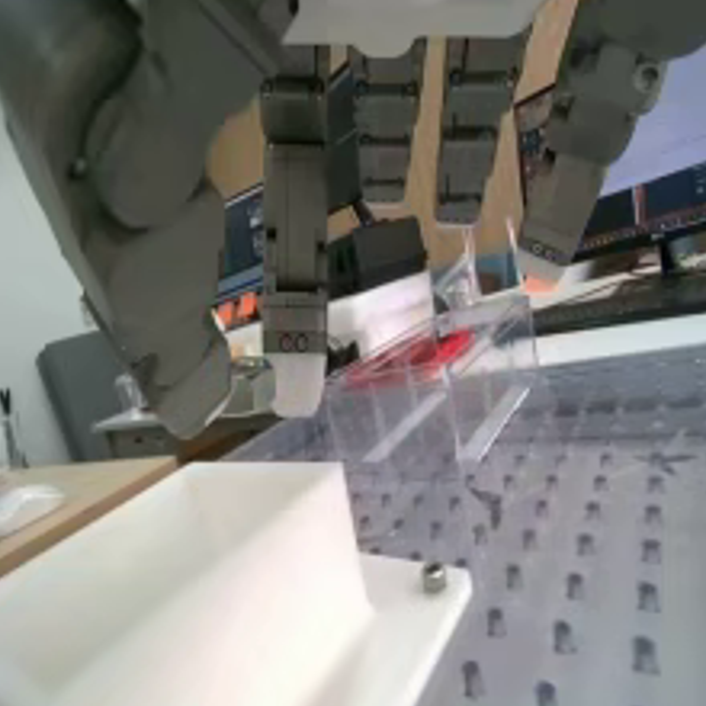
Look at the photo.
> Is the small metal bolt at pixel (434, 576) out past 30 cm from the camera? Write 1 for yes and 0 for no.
0
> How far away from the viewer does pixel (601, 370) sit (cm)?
37.8 cm
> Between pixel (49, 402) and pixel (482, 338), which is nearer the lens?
pixel (482, 338)
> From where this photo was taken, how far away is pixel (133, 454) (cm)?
159.5 cm
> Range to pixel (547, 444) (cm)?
28.8 cm
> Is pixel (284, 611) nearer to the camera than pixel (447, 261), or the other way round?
pixel (284, 611)
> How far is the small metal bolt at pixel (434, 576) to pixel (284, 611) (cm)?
6.8 cm
